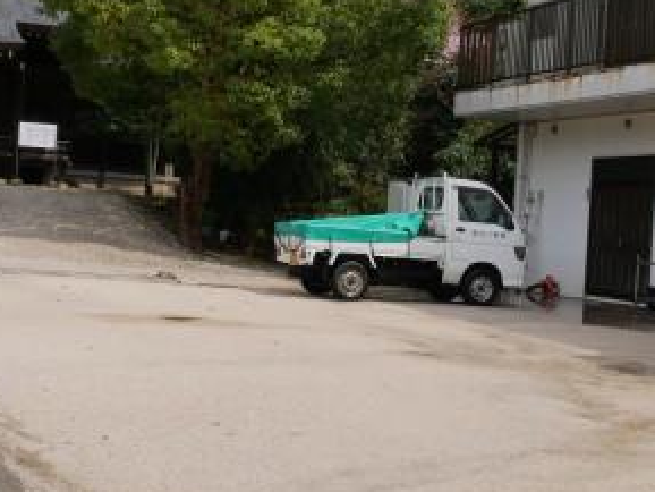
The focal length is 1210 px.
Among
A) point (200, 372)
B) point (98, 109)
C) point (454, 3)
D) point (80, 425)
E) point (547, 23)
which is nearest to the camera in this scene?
point (80, 425)

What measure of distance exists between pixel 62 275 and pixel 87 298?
3.14 m

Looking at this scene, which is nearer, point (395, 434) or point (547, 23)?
point (395, 434)

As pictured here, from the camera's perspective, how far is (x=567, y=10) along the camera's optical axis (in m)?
18.7

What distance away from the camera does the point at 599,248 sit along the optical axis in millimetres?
19658

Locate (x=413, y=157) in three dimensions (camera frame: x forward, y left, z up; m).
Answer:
(24.45, -1.75, 1.79)

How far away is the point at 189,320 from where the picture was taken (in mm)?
12228

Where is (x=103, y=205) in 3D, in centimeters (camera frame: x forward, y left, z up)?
(2346, 431, 79)

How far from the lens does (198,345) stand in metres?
10.4

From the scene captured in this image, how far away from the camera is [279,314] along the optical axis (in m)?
13.7

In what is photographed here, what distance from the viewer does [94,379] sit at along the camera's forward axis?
27.3 feet

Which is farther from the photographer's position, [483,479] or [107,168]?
[107,168]

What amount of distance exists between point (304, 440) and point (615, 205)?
535 inches

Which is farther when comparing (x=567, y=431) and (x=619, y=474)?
(x=567, y=431)

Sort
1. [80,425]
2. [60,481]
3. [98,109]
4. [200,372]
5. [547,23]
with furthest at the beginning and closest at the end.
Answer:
[98,109]
[547,23]
[200,372]
[80,425]
[60,481]

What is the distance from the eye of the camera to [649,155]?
60.3ft

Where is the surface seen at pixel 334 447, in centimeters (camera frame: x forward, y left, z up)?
(651, -4, -109)

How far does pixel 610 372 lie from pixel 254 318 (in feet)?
13.8

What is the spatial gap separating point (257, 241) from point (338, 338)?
1264 cm

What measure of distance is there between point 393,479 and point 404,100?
1664 centimetres

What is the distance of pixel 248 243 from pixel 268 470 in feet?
59.8

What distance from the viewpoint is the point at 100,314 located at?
487 inches

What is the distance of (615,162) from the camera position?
19.2 metres
